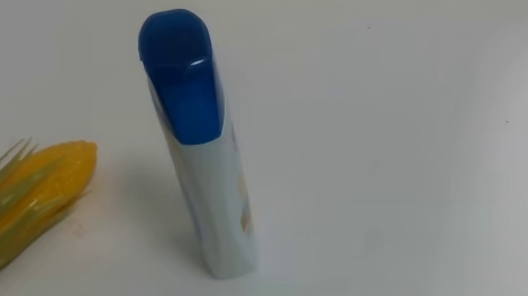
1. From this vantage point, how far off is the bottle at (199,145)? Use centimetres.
The bottle at (199,145) sits about 32.2 centimetres away.
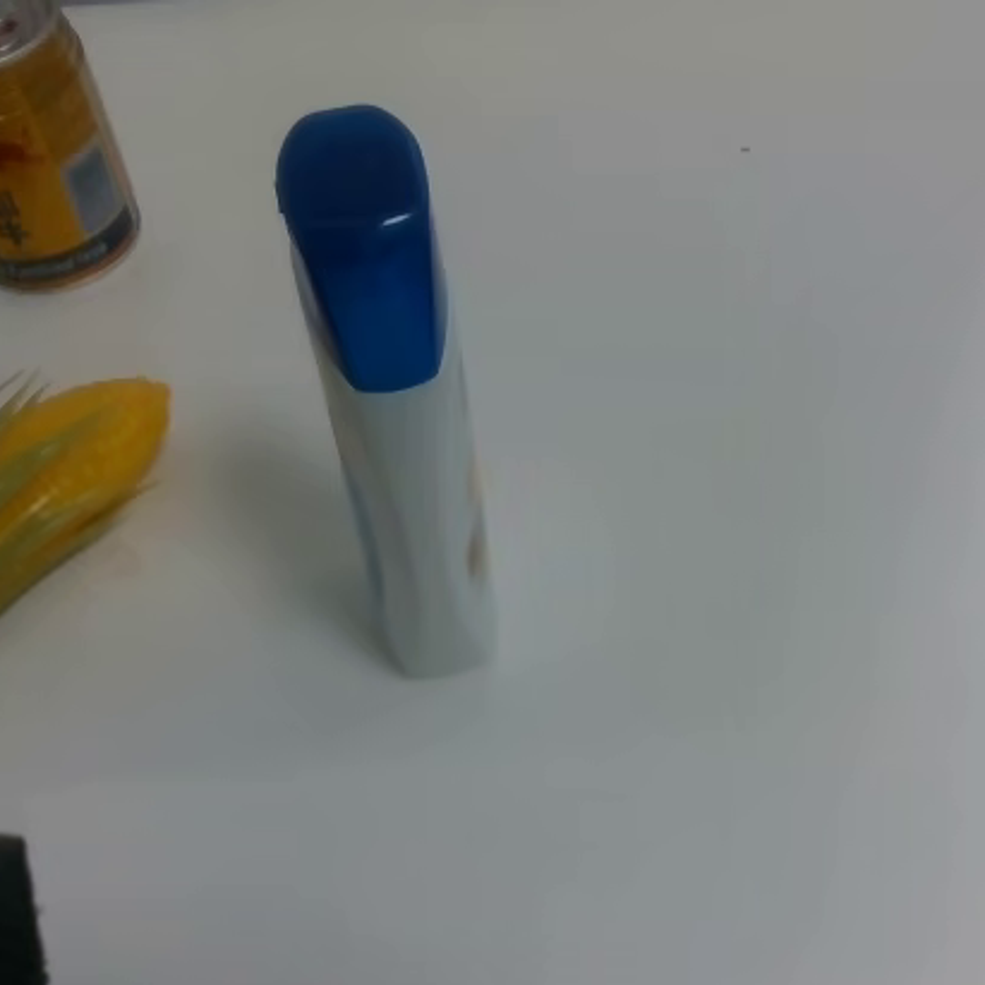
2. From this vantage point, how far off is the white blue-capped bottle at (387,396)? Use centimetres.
The white blue-capped bottle at (387,396) sits about 32.7 centimetres away.
